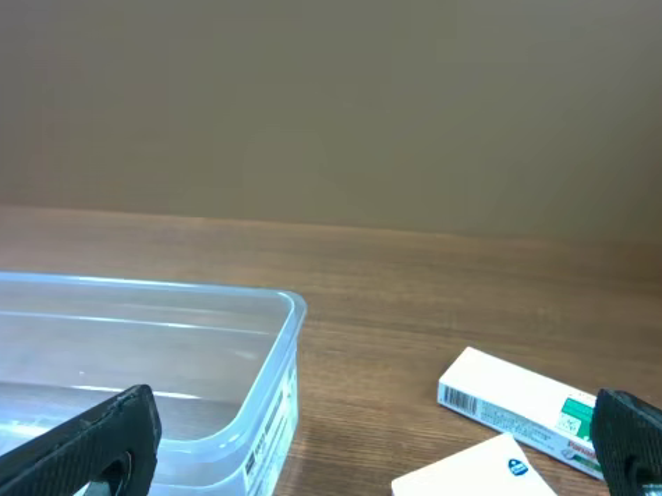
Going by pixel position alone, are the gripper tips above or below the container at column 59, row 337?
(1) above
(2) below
2
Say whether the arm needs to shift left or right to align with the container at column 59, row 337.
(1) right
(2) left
2
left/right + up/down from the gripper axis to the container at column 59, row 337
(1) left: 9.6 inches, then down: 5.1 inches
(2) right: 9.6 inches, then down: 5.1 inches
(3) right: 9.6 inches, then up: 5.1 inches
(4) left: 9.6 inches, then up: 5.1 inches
1
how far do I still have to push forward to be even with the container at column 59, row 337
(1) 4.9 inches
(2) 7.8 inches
2
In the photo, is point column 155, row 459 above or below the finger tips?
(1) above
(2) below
2
